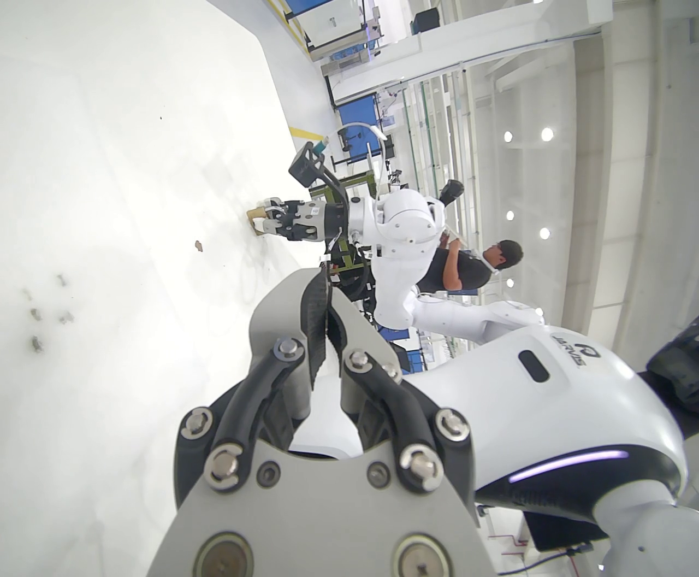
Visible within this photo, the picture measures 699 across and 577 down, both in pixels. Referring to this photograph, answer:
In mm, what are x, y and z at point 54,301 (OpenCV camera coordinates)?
(-187, 7, 164)

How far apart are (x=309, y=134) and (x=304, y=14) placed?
5.665 feet

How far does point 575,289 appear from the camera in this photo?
13.428ft

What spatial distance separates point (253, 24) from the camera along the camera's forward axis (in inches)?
93.20

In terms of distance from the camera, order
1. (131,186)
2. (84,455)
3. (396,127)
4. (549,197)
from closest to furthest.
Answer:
(84,455), (131,186), (549,197), (396,127)

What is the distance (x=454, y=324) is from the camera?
62.8cm

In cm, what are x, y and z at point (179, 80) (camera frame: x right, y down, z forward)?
(-19.9, -27.8, 32.3)

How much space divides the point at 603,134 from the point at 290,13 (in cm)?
443.0

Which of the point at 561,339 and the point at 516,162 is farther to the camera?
the point at 516,162

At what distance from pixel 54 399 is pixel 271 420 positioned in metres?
0.178

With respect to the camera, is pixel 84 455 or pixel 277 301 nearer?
pixel 277 301

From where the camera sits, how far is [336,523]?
5.1 centimetres

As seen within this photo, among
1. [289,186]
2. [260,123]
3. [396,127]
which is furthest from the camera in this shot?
[396,127]

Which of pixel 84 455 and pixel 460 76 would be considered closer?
pixel 84 455

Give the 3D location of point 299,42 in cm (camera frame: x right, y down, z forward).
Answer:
(-48.3, -386.5, 383.5)

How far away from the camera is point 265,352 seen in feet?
0.311

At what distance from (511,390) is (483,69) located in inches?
231.85

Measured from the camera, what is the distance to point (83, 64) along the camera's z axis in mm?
200

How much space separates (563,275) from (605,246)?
825 millimetres

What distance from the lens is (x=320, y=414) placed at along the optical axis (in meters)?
0.466

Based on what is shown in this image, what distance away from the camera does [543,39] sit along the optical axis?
9.916 ft

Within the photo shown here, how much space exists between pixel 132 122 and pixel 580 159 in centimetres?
514.5

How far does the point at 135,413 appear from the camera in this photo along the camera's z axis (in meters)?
0.203
